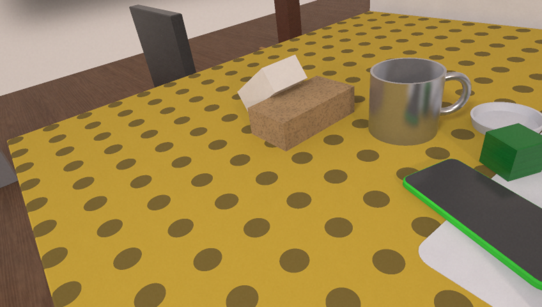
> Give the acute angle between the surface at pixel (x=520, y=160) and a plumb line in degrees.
0
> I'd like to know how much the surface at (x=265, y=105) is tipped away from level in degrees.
0
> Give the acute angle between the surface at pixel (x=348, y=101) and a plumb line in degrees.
0
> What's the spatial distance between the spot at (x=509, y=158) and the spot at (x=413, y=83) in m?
0.121
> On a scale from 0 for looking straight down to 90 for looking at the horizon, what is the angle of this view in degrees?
57
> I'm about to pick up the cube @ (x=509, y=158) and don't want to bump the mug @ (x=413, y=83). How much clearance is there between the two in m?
0.063
